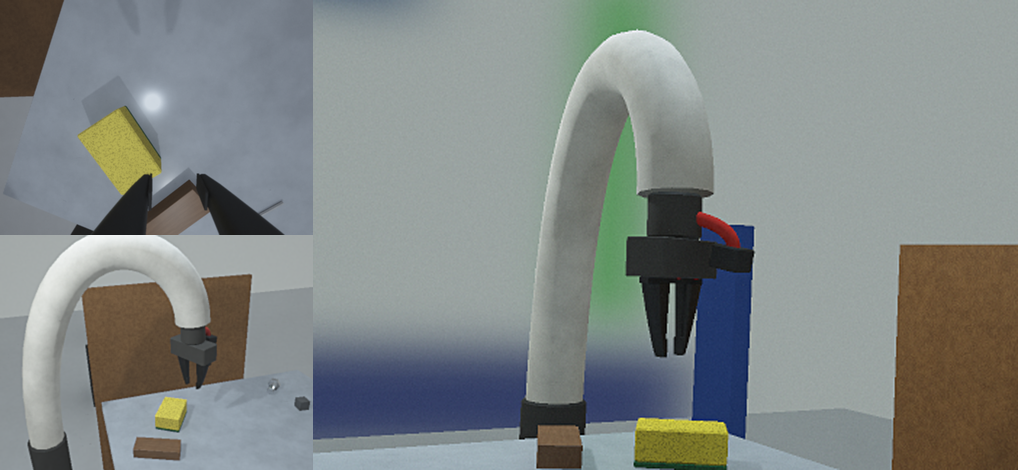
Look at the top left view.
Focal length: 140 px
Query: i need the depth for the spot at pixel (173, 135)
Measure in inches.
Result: Around 8.4 in.
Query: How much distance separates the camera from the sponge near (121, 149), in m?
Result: Around 0.175 m.
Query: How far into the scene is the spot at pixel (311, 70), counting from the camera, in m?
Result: Around 0.195 m.
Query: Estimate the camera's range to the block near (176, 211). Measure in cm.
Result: Around 20.9 cm.
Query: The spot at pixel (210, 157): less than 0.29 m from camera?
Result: Yes.
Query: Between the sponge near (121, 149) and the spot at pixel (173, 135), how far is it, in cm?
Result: Around 7.9 cm.
